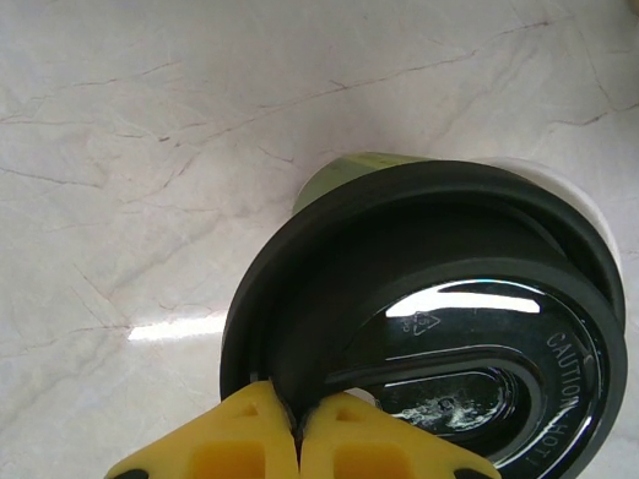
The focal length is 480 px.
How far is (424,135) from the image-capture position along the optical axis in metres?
0.224

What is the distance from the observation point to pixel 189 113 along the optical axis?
0.658 ft

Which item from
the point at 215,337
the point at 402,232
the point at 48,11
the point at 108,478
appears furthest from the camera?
the point at 215,337

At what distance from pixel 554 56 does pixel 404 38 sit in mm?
74

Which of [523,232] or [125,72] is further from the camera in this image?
[125,72]

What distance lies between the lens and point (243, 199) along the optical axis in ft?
0.708

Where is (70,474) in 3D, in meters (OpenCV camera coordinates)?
(-0.128, 0.121, 0.240)

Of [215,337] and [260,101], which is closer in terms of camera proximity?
[260,101]

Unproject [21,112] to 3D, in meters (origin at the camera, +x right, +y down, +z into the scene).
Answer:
(-0.120, -0.052, 0.187)

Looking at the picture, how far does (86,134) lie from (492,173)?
170 millimetres

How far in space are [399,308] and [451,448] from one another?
23 millimetres

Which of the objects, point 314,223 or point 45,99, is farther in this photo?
point 45,99

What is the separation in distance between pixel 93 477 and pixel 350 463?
0.229m

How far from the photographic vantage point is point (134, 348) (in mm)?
227

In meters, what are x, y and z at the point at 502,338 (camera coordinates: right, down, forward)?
(0.033, 0.018, 0.090)

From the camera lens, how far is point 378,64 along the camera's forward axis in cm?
21.0

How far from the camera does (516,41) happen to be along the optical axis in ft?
0.718

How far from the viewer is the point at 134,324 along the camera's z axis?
0.223m

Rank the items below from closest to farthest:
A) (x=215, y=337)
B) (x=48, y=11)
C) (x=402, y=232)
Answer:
(x=402, y=232) → (x=48, y=11) → (x=215, y=337)

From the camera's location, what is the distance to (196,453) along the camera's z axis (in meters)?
0.068

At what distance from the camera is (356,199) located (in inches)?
3.34

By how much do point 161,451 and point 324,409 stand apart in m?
0.027

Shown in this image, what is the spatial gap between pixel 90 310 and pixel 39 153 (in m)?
0.073
